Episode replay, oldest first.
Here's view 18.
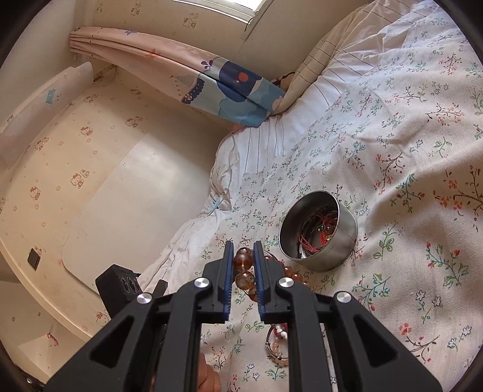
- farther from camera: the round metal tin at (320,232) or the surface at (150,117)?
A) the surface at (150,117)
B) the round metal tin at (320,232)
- A
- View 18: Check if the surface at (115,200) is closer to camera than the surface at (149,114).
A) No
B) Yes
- B
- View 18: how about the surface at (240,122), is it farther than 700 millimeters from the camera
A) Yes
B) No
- A
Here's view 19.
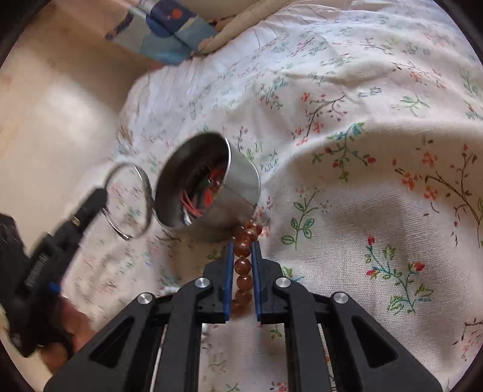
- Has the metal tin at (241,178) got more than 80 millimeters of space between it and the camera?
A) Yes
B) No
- A
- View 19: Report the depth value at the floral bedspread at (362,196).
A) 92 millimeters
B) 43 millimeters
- A
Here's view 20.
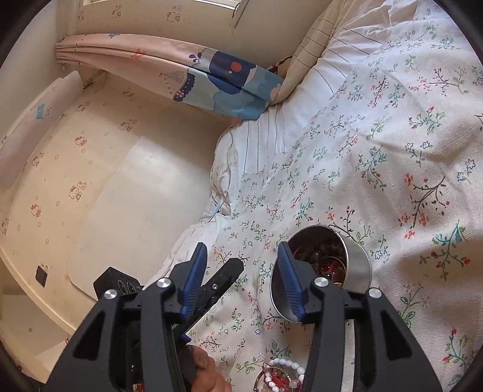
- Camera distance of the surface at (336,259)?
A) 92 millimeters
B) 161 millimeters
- B
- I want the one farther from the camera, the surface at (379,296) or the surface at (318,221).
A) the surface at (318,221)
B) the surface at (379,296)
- A
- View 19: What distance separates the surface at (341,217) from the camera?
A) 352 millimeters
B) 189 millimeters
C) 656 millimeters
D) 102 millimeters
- D
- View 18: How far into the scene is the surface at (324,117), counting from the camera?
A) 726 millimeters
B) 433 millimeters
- B
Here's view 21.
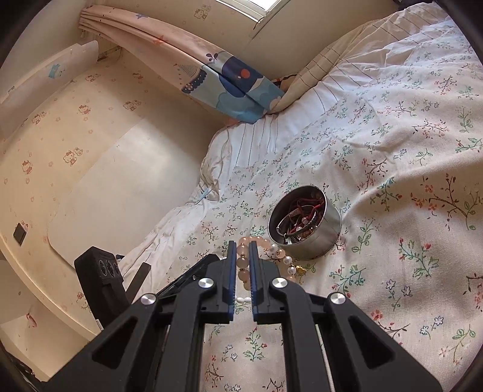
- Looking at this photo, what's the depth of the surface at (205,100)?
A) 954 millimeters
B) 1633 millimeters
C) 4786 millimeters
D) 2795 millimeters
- A
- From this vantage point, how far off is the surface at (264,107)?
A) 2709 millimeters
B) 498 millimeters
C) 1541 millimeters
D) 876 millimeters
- D
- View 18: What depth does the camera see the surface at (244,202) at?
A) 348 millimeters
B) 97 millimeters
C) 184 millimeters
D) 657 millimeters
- D
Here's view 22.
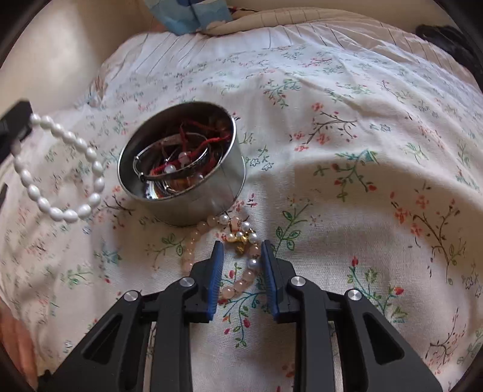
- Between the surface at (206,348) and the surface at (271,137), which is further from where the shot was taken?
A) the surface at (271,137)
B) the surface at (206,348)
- A
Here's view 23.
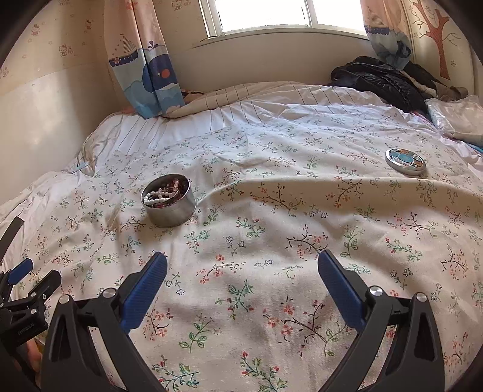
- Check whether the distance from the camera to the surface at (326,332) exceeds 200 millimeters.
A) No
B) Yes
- A
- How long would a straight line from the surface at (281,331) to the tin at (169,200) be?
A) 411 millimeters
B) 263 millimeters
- B
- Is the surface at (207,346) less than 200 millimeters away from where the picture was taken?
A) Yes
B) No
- A
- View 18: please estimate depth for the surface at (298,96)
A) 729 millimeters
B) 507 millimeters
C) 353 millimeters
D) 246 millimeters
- A
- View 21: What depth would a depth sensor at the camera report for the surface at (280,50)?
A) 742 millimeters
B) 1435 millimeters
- A
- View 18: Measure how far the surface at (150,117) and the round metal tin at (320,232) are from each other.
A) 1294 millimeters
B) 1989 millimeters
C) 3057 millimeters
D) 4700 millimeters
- A
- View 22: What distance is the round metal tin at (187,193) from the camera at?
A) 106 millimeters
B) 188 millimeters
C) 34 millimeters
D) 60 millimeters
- A
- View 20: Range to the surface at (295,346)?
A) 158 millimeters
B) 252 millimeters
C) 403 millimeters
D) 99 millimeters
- A
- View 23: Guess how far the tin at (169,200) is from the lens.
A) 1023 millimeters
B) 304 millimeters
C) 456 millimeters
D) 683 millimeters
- B
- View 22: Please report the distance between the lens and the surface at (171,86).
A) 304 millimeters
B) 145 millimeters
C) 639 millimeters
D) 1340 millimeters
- A
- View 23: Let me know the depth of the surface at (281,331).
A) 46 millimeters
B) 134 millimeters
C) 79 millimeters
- B
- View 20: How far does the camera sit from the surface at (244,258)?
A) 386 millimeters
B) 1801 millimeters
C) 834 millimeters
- A
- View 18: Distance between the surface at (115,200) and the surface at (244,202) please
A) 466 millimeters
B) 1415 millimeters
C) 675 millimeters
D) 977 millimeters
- C
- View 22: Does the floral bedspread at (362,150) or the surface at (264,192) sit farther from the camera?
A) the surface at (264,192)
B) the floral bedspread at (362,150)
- A
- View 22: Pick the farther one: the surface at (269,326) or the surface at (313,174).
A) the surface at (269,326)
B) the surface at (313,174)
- B
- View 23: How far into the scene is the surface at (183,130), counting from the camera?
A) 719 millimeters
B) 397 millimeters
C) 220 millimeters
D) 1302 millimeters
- A
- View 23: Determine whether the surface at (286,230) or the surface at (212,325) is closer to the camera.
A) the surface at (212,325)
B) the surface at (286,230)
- A
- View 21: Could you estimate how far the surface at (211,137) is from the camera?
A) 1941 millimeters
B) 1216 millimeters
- B
